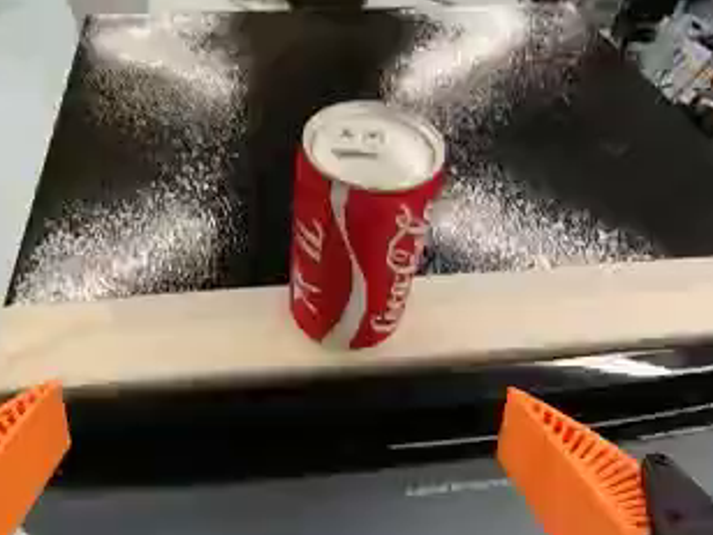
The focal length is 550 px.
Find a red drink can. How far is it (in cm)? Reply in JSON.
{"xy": [371, 160], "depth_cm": 21.1}
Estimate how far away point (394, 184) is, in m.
0.202
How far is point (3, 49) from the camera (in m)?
2.075
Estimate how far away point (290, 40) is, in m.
0.495
